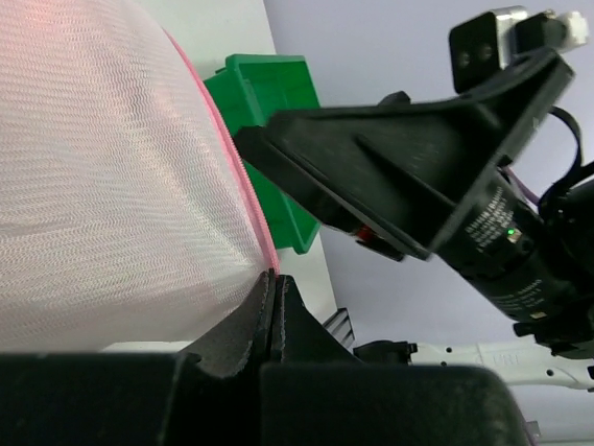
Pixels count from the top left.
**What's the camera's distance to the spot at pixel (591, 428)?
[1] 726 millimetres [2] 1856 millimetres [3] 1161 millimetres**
1

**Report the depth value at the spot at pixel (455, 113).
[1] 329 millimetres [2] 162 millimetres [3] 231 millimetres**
2

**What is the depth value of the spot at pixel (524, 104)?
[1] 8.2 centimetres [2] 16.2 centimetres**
2

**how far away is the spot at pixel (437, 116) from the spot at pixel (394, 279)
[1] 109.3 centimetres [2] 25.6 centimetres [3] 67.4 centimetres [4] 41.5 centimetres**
3

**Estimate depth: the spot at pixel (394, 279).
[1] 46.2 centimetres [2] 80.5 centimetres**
2

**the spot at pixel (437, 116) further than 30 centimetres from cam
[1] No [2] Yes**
1

